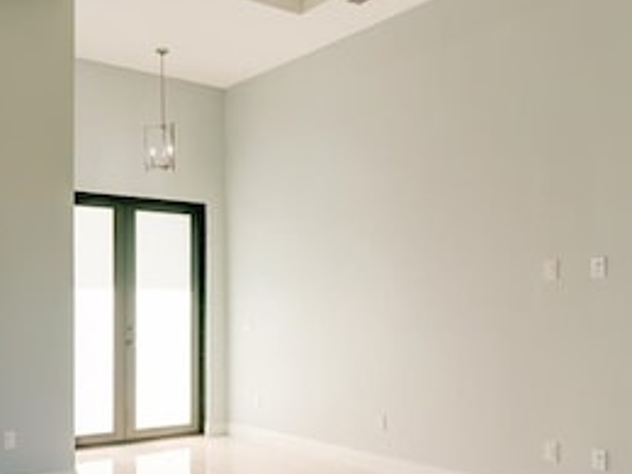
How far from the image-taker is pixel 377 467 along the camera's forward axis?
18.3 feet

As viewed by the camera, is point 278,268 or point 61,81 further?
point 278,268

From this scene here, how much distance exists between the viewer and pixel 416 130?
558 centimetres

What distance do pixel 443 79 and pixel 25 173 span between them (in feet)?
10.2

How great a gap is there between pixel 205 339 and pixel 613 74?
4.35 m

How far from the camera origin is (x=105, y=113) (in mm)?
6438

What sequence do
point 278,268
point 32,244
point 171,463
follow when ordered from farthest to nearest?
1. point 278,268
2. point 171,463
3. point 32,244

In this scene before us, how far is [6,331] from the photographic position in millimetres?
4500

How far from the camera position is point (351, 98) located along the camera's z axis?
6137mm

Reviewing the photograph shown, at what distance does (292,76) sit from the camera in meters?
6.71

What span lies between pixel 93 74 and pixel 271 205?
2.07m

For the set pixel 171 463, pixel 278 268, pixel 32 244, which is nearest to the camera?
pixel 32 244

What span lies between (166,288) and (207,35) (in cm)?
248

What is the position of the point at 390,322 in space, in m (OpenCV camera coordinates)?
(0.55, 0.70, 5.64)

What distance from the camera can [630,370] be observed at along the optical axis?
4276mm

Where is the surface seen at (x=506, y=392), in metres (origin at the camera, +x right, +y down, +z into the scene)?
(1.24, 1.06, 4.82)

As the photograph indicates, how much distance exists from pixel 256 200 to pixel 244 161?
1.51ft

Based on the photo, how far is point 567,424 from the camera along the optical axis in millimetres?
4501

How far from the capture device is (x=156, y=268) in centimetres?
683

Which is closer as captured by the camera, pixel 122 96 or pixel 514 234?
pixel 514 234

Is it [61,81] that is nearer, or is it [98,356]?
[61,81]

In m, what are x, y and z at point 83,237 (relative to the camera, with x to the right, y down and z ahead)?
(-2.20, 0.01, 6.30)

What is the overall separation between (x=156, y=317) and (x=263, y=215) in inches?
58.0
